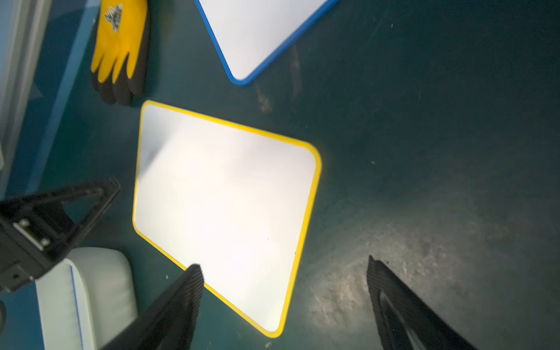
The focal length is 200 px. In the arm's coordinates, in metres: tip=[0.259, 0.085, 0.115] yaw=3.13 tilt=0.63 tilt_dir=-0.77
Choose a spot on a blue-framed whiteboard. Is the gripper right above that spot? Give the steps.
Blue-framed whiteboard: pixel (253, 28)
Where the gripper would land: (333, 218)
Gap right in the picture ≈ -0.092 m
Gap up in the picture ≈ 0.191 m
Picture right, in the arm's axes = (cos(yaw), sin(yaw)) = (cos(3.13), sin(3.13)) = (-1.000, 0.012)
Picture up, in the arm's axes = (-sin(yaw), cos(yaw)) = (-0.012, -1.000)
Move = gap right × picture right + gap up × picture up = -0.092 × (-1.000, 0.012) + 0.191 × (-0.012, -1.000) = (0.090, -0.192) m
Goal = tip + move = (0.259, 0.085) + (0.090, -0.192) = (0.349, -0.107) m
Length of the move = √(0.090² + (-0.192)²) = 0.212 m
Lined up (within 0.02 m)? 0.212 ≥ 0.02, so no
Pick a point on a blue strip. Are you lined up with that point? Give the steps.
Blue strip: pixel (259, 69)
Where the gripper would land: (333, 218)
Gap right in the picture ≈ -0.084 m
Gap up in the picture ≈ 0.146 m
Picture right, in the arm's axes = (cos(yaw), sin(yaw)) = (cos(3.13), sin(3.13)) = (-1.000, 0.012)
Picture up, in the arm's axes = (-sin(yaw), cos(yaw)) = (-0.012, -1.000)
Move = gap right × picture right + gap up × picture up = -0.084 × (-1.000, 0.012) + 0.146 × (-0.012, -1.000) = (0.082, -0.147) m
Goal = tip + move = (0.259, 0.085) + (0.082, -0.147) = (0.341, -0.062) m
Length of the move = √(0.082² + (-0.147)²) = 0.168 m
Lined up (within 0.02 m)? 0.168 ≥ 0.02, so no
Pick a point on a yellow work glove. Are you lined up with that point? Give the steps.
Yellow work glove: pixel (119, 62)
Where the gripper would land: (333, 218)
Gap right in the picture ≈ -0.324 m
Gap up in the picture ≈ 0.189 m
Picture right, in the arm's axes = (cos(yaw), sin(yaw)) = (cos(3.13), sin(3.13)) = (-1.000, 0.012)
Picture up, in the arm's axes = (-sin(yaw), cos(yaw)) = (-0.012, -1.000)
Move = gap right × picture right + gap up × picture up = -0.324 × (-1.000, 0.012) + 0.189 × (-0.012, -1.000) = (0.322, -0.193) m
Goal = tip + move = (0.259, 0.085) + (0.322, -0.193) = (0.581, -0.108) m
Length of the move = √(0.322² + (-0.193)²) = 0.375 m
Lined up (within 0.02 m)? 0.375 ≥ 0.02, so no
